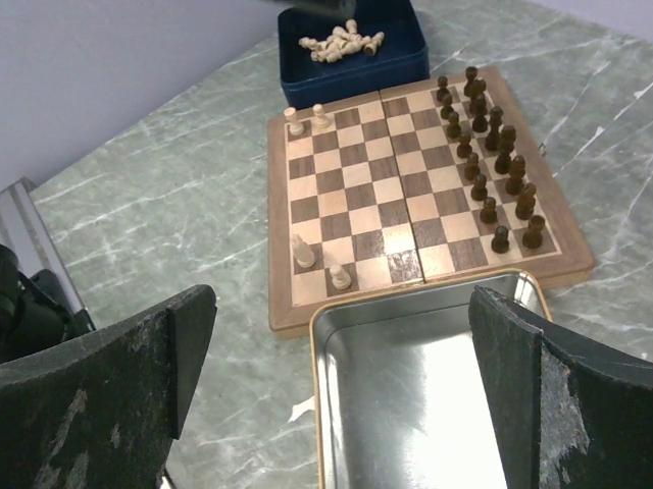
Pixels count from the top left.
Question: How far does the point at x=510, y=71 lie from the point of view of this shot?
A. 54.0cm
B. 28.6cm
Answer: A

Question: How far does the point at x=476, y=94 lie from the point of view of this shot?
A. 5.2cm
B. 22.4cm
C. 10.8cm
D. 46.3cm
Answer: D

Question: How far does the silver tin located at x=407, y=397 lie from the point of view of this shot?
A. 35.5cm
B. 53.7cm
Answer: A

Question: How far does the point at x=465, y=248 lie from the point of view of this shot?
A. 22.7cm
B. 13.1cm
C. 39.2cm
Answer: C

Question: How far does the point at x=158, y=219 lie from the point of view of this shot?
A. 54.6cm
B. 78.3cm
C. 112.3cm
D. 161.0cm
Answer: A

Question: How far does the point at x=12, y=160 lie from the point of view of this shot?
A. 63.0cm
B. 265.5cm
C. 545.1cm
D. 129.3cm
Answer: A

